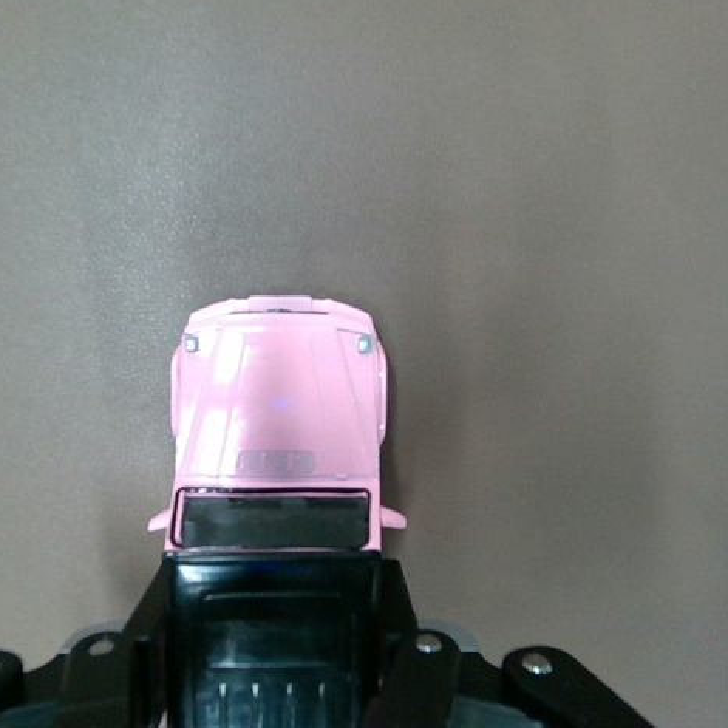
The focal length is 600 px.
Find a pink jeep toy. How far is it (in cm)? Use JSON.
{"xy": [278, 376], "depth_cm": 13.3}
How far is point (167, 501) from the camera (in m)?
0.162
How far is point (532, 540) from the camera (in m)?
0.165
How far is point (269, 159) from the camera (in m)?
0.157
